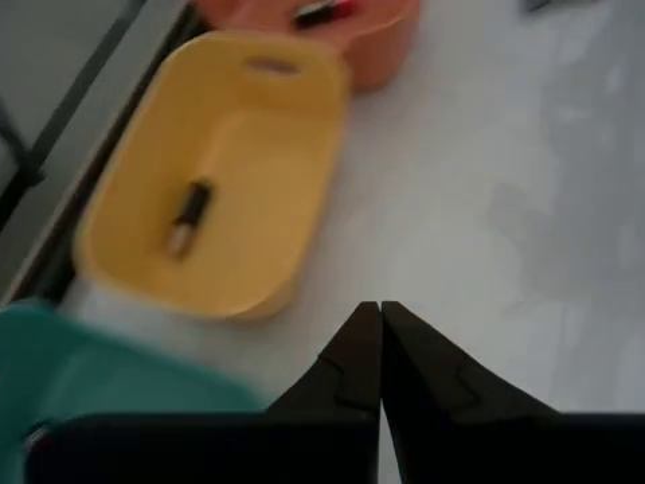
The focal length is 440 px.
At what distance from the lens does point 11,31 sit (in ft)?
5.435

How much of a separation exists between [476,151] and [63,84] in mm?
1676

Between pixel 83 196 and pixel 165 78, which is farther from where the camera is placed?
pixel 83 196

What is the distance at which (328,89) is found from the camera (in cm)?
24.7

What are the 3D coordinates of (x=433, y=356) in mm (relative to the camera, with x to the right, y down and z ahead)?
(19, 20, 74)

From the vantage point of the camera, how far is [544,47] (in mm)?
287

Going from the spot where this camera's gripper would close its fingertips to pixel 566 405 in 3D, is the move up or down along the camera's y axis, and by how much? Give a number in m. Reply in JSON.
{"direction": "down", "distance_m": 0.061}

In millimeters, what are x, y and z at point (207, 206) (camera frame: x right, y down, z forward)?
(-71, -22, 273)

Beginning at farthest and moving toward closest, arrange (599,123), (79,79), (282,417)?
(79,79), (599,123), (282,417)

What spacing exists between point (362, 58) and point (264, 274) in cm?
14.2

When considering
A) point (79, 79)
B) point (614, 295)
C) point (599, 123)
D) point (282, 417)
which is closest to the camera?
point (282, 417)

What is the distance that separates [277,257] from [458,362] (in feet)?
0.632

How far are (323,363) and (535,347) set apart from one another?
189 mm

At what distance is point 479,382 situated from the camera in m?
0.064

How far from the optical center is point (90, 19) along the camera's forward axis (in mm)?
1628

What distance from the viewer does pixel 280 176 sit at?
0.276m

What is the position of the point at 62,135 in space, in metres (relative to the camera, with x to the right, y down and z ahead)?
(-0.851, -0.350, 1.445)

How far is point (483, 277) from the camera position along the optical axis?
0.237 m

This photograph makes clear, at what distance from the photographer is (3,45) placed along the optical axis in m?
1.637

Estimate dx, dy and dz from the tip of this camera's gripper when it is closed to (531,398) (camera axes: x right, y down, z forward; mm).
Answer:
(16, 2, -48)

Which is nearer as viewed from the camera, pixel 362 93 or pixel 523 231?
pixel 523 231

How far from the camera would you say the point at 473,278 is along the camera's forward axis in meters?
0.238

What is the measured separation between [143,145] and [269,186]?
2.97 inches

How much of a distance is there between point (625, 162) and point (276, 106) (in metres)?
0.215

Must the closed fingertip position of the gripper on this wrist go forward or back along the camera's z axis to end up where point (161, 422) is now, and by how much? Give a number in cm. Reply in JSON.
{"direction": "back", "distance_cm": 7.4}

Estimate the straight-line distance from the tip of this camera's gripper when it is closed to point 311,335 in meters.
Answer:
0.135

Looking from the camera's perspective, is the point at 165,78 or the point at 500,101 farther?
the point at 500,101
